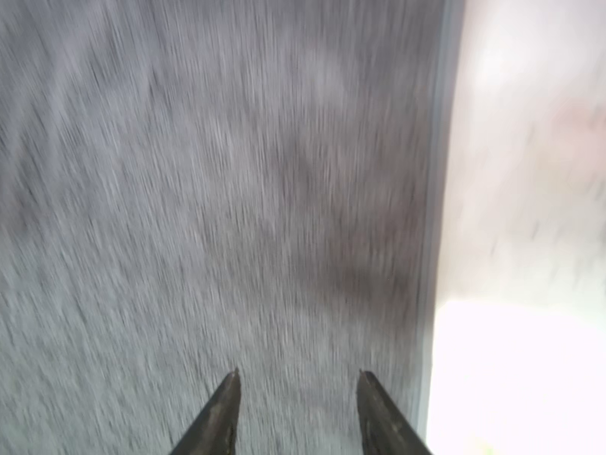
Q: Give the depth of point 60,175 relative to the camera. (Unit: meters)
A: I'd say 0.143 meters.
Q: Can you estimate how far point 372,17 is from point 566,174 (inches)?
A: Roughly 4.6 inches in a straight line.
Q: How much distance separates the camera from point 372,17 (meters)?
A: Maybe 0.132 meters.
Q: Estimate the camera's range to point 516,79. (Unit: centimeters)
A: It's roughly 12.9 centimeters from the lens.
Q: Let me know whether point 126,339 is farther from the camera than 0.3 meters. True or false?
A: False
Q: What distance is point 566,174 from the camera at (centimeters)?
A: It's 12.4 centimeters away.
